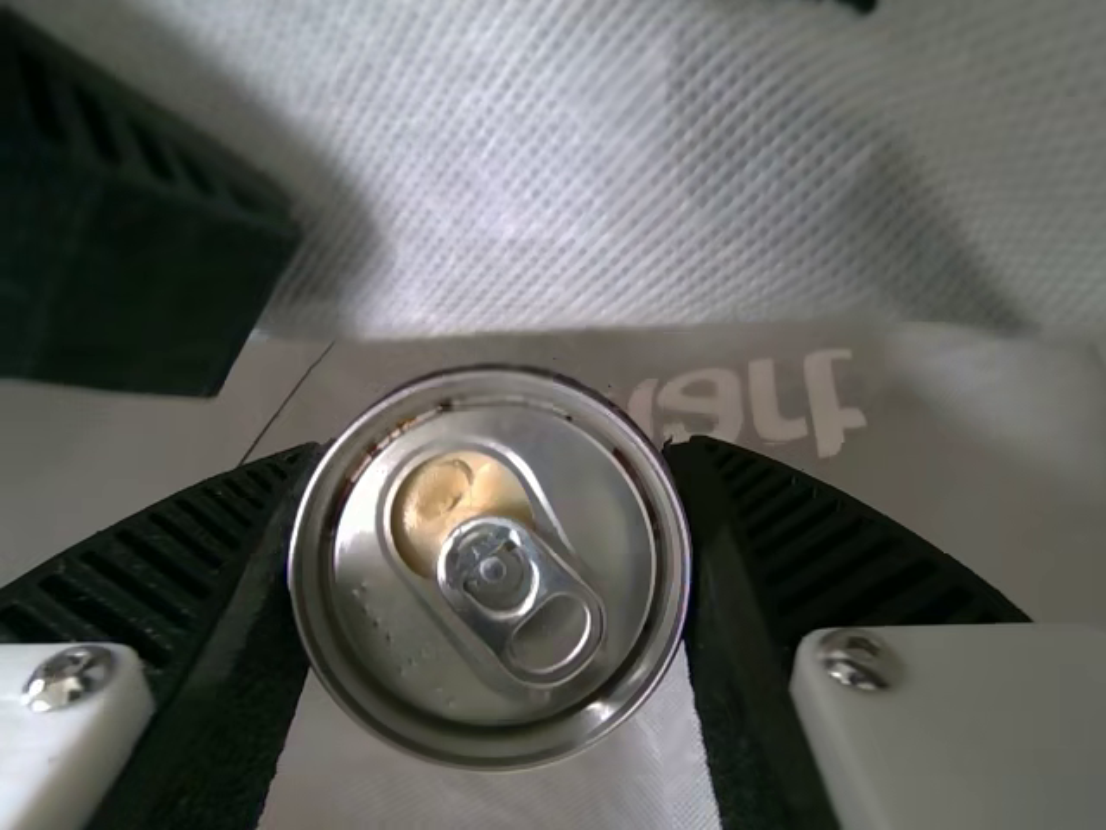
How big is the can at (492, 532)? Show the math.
Real size ≈ 5.3 cm
Edge pixels: (471, 768), (507, 369)
Apparent size = √((507 - 471)² + (768 - 369)²) = 401 px
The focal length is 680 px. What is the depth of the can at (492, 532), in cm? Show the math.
Distance from the camera = focal length · real size / apparent size = 680 · 5.3 / 401 = 9.0 cm
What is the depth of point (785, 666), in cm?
6.8
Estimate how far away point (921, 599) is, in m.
0.075
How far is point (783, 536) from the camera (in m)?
0.088
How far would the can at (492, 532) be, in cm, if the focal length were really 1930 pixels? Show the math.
Distance from the camera = focal length · real size / apparent size = 1930 · 5.3 / 401 = 25.5 cm
